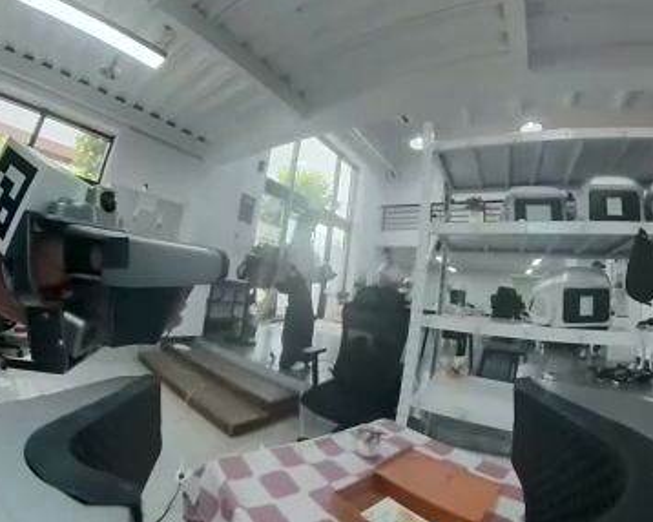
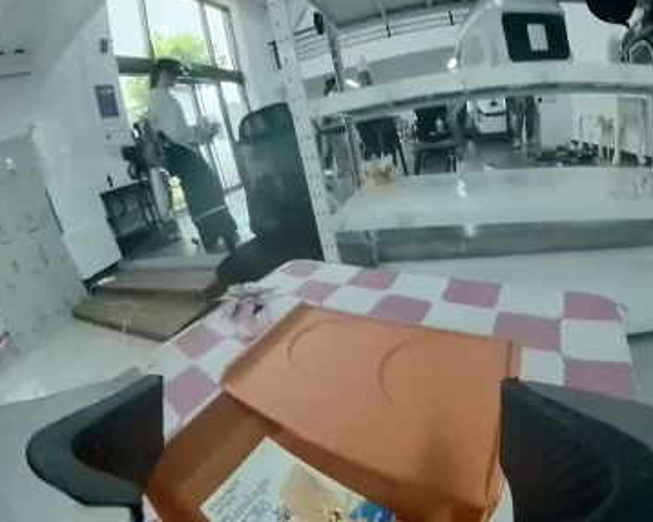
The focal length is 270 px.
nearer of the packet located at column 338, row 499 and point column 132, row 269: the packet located at column 338, row 499
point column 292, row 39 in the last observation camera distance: 0.66 metres
